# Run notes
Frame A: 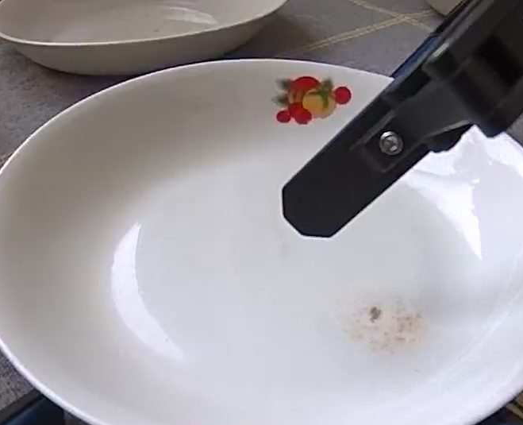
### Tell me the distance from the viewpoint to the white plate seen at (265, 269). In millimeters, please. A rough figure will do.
185

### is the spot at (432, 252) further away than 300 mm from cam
no

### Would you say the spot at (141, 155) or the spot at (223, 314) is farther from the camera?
spot at (141, 155)

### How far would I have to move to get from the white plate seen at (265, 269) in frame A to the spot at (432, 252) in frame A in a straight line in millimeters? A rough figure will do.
53

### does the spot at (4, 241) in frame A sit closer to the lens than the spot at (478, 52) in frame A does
no

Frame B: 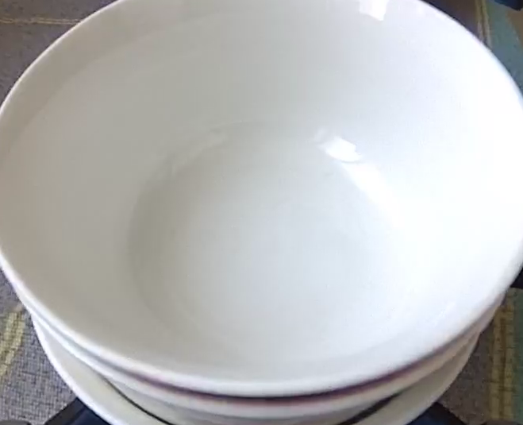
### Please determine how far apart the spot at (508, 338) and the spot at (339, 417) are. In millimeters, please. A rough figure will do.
109

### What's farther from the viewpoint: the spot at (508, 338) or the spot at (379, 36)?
spot at (508, 338)

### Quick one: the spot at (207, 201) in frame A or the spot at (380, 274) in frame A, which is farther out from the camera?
spot at (207, 201) in frame A

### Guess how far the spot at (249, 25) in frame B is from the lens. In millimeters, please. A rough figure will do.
141

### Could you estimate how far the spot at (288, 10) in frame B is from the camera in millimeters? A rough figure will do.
139

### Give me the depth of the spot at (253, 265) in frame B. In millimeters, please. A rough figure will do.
135

